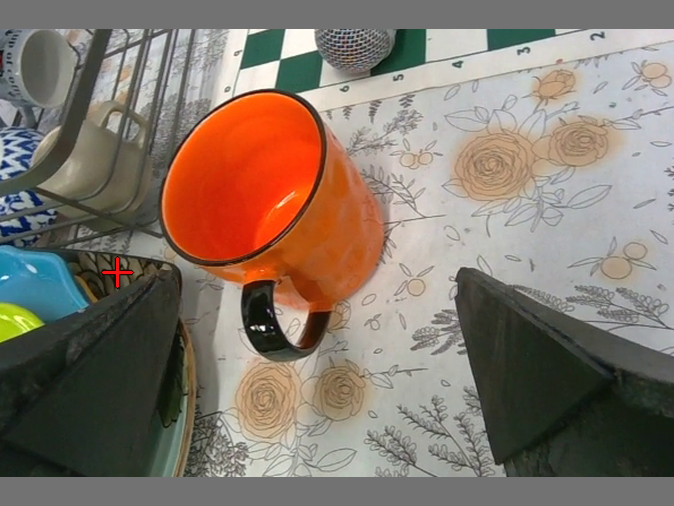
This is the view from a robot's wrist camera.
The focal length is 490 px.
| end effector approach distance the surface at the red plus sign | 3.4 inches |
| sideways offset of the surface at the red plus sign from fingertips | Left: 4.8 inches |
